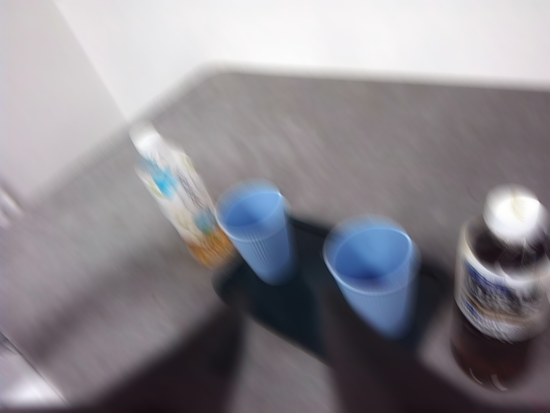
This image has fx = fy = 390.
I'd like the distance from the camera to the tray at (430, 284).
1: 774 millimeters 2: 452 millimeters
2
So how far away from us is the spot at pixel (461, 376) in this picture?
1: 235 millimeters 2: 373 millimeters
2
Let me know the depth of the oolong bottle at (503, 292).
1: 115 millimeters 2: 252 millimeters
2
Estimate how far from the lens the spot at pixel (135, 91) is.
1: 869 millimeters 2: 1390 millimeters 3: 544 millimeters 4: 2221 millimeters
2
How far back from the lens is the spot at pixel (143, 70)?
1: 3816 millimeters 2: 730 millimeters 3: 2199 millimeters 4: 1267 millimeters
4
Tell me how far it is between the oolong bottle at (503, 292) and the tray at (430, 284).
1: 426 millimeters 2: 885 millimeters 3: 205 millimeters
3
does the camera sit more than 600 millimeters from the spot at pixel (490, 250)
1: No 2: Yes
1
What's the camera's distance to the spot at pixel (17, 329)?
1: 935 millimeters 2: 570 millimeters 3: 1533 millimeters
2
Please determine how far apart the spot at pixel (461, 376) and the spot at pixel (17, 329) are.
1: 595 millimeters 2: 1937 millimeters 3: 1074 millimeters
1
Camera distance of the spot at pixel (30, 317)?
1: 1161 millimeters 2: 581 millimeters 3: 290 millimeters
2
